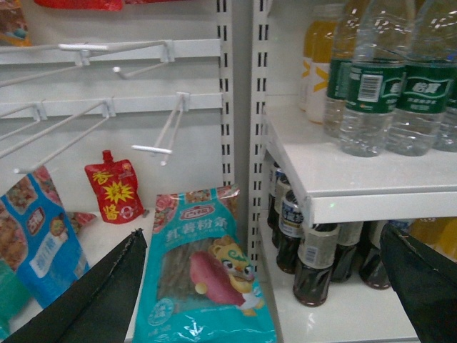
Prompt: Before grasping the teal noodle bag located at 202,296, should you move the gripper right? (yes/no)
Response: No.

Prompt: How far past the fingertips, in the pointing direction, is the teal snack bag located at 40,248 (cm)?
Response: Approximately 22.3 centimeters.

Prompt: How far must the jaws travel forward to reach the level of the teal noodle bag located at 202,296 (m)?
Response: Approximately 0.211 meters.

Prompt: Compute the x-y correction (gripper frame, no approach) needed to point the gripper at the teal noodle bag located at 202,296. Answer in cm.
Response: Left: 5.5 centimeters, then down: 30.3 centimeters.

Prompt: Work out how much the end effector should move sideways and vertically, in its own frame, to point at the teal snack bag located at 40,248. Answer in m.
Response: Left: 0.277 meters, then down: 0.215 meters.

